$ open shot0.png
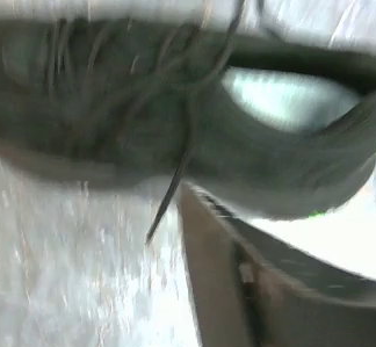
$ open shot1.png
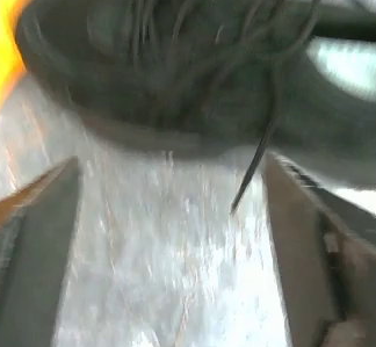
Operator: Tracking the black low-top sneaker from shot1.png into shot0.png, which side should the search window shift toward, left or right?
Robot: left
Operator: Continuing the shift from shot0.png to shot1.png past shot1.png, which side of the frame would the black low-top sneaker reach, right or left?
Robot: right
